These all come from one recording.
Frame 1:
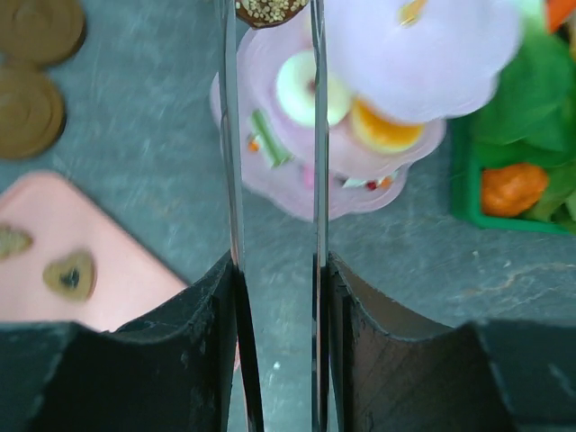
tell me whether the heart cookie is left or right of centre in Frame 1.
left
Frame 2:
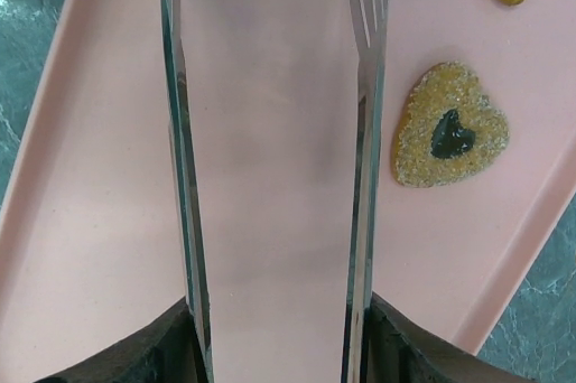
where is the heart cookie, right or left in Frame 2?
right
